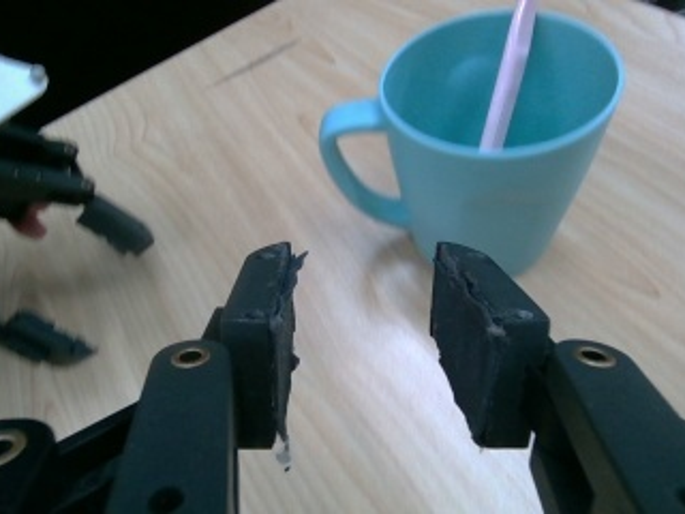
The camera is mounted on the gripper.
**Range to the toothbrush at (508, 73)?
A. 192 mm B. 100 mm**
A. 192 mm

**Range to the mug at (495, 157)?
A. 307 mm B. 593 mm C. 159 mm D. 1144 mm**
C. 159 mm

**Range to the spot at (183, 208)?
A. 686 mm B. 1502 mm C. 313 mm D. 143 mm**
C. 313 mm

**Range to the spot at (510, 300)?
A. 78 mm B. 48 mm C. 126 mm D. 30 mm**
A. 78 mm

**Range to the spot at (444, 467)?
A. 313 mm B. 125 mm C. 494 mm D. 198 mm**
D. 198 mm

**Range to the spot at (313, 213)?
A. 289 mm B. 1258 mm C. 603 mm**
A. 289 mm

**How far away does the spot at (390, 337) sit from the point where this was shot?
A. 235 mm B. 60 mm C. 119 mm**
A. 235 mm

